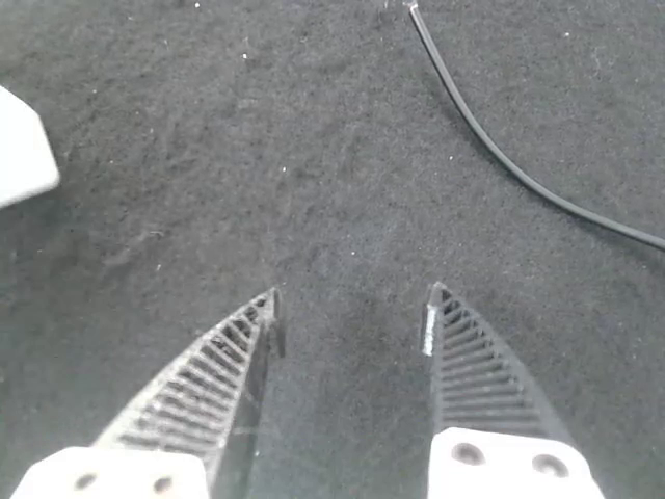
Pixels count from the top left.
Input: How far is the spot at pixel 313,285 from where the picture was taken?
Options: 6.1 inches | 12.4 inches
Output: 6.1 inches
Input: For this image, determine the depth of the spot at pixel 54,386.
Options: 11.9 inches | 5.8 inches
Output: 5.8 inches
Input: Looking at this photo, what's the depth of the spot at pixel 502,208?
Options: 6.3 inches | 3.7 inches
Output: 6.3 inches
Input: How do the spot at pixel 641,42 and the spot at pixel 582,356 compare, which is closer to the camera?
Options: the spot at pixel 641,42 | the spot at pixel 582,356
Output: the spot at pixel 582,356
Input: Judging from the image, how far is the spot at pixel 502,208 from the spot at pixel 262,206?
Options: 15.1 inches | 3.2 inches | 7.0 inches | 1.5 inches
Output: 3.2 inches
Input: Please report the distance between the lens and the spot at pixel 96,324.
Options: 6.0 inches | 10.1 inches
Output: 6.0 inches
Input: Determine whether the spot at pixel 262,206 is located at a distance greater than 11 inches from the camera.
Options: Yes | No
Output: No
